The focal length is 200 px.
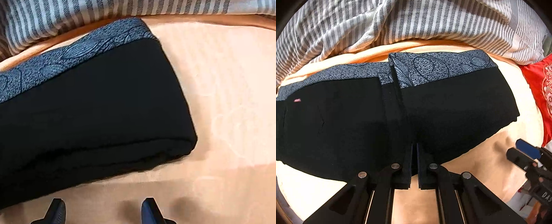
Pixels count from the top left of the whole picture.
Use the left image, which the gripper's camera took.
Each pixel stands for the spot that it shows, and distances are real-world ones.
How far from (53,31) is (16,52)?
8.5cm

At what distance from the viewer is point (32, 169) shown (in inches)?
5.86

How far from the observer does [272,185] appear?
145 millimetres

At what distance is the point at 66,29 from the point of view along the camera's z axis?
262 millimetres

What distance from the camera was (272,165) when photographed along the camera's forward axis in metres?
0.15

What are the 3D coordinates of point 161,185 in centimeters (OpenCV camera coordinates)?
(2.1, 5.9, 15.4)

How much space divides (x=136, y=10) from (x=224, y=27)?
0.13 meters

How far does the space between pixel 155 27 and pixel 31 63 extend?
169 mm

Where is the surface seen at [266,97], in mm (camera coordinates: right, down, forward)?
(148, -25, 192)

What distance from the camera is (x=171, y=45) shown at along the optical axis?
23.9 cm

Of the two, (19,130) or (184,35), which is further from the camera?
(184,35)

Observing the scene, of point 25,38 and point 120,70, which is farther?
point 25,38

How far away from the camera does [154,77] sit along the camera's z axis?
0.17 meters

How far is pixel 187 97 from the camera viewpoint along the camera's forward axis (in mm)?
198

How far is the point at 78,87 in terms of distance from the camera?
0.556ft

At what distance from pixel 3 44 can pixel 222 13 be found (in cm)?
33.1
